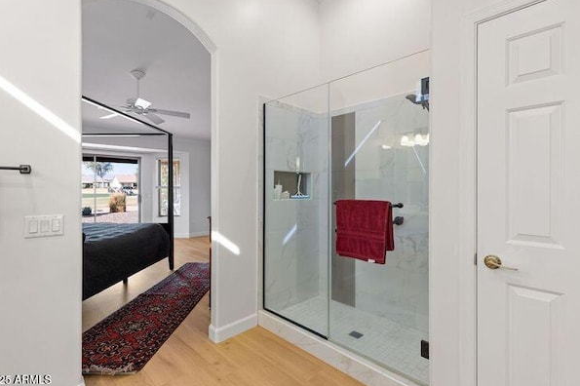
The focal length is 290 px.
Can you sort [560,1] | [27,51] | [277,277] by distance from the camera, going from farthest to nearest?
[277,277]
[27,51]
[560,1]

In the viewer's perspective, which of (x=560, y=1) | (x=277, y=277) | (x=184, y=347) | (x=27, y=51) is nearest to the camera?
(x=560, y=1)

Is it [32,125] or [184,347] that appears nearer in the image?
[32,125]

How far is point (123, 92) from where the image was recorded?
4698mm

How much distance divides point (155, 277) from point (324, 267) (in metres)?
2.66

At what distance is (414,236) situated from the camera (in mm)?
2519

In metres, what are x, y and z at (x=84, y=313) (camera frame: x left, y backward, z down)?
(2.13, -3.09, 1.25)

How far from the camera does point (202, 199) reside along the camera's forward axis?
8063 mm

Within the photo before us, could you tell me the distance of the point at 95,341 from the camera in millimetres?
2495

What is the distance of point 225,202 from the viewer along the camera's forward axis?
101 inches

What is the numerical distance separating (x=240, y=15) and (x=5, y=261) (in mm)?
2475

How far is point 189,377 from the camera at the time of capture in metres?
2.04

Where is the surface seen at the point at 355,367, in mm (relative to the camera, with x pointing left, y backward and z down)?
(-448, -2019, 1199)

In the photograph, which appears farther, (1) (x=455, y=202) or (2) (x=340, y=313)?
(2) (x=340, y=313)

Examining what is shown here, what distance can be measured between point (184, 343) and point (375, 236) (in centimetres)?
181

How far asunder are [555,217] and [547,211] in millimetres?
37

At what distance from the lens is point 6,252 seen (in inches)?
62.1

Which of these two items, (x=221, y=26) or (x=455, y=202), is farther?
(x=221, y=26)

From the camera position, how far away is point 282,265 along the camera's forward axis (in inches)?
118

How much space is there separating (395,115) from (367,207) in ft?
2.99

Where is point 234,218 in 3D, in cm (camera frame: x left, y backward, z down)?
(49, -263, 23)

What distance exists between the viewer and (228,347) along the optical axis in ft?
7.97

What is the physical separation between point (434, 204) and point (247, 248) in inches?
67.2
